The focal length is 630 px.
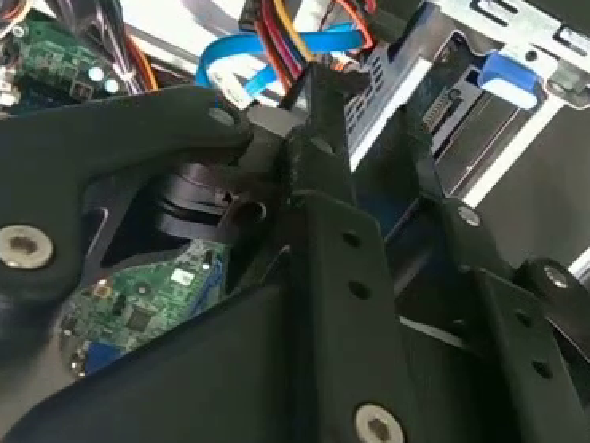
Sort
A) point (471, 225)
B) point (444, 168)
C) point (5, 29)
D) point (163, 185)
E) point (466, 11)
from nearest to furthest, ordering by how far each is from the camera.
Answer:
1. point (163, 185)
2. point (471, 225)
3. point (466, 11)
4. point (444, 168)
5. point (5, 29)

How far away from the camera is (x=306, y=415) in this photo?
69mm

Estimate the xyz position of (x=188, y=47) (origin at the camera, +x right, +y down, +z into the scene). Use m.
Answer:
(-0.058, -0.095, 0.338)

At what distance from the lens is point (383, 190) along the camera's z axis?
14.7 centimetres

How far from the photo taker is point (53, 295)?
0.070 metres

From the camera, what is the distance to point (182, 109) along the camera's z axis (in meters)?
0.109

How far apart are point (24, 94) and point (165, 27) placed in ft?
0.265

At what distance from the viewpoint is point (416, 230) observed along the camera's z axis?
0.433 ft

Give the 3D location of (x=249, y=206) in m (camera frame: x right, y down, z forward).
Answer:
(-0.008, -0.003, 0.115)

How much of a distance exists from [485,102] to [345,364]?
5.22 inches

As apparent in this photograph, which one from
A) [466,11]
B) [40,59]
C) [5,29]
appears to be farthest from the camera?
[40,59]

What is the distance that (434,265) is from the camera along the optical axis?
0.120 metres

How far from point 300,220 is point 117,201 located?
0.028 metres

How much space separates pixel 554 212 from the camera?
0.246 m

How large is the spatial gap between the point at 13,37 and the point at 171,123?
0.859 ft

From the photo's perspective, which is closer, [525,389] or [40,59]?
[525,389]

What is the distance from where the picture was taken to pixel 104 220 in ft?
0.315

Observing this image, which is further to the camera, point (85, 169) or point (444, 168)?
point (444, 168)

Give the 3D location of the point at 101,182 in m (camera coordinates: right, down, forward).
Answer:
(-0.027, -0.006, 0.089)

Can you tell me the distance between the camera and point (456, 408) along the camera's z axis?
86 millimetres

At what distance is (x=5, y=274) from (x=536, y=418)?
0.065m

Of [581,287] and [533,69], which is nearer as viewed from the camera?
[581,287]

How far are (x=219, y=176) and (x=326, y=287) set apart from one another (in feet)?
0.119
